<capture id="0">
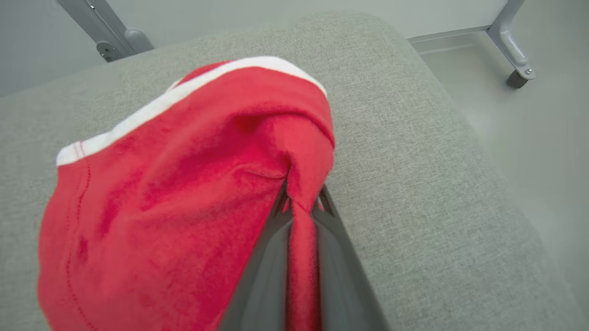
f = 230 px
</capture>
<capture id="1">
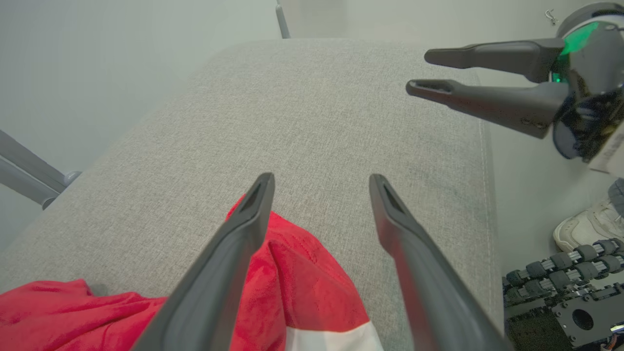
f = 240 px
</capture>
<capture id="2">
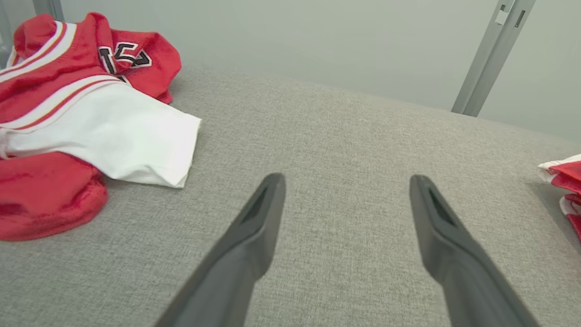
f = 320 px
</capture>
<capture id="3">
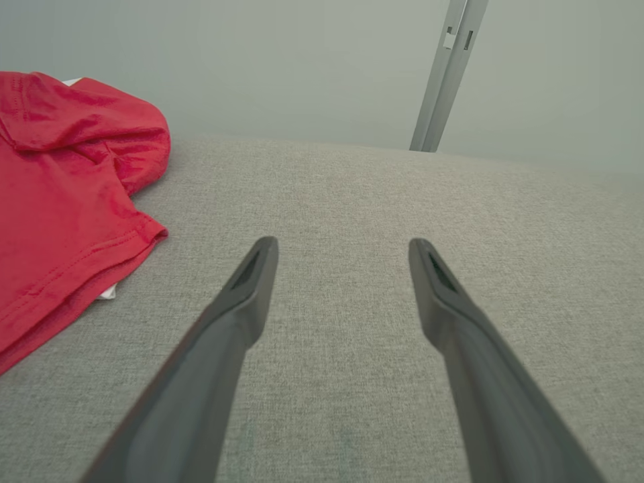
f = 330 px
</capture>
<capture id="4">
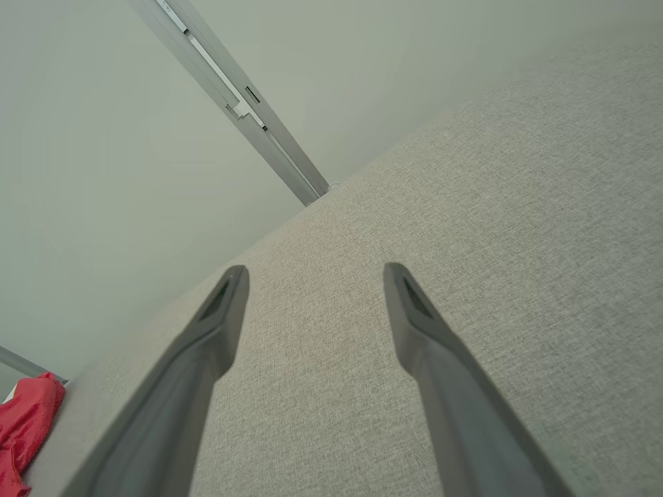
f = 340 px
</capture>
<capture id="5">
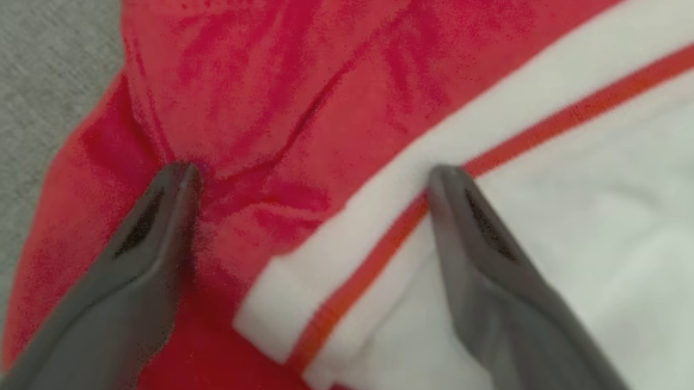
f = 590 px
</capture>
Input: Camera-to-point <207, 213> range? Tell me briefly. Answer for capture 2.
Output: Maybe 22.9 cm.
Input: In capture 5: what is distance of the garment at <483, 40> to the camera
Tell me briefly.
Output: Somewhere near 10.7 cm.
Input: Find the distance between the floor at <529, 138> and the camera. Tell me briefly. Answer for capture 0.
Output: 51.5 cm, roughly.
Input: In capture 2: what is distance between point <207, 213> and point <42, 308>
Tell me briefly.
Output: Just about 9.9 cm.
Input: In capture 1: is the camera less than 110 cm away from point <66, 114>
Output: yes
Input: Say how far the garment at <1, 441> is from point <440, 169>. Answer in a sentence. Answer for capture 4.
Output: They're about 67.3 cm apart.
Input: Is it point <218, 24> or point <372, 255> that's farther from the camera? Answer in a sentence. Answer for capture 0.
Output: Point <218, 24> is farther.
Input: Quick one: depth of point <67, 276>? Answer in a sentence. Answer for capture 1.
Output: The camera is 19.5 cm from point <67, 276>.
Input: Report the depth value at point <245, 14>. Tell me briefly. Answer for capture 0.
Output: Depth: 50.1 cm.
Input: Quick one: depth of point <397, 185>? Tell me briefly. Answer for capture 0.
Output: About 17.0 cm.
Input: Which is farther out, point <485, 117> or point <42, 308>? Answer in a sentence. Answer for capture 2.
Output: Point <485, 117>, it's more distant.
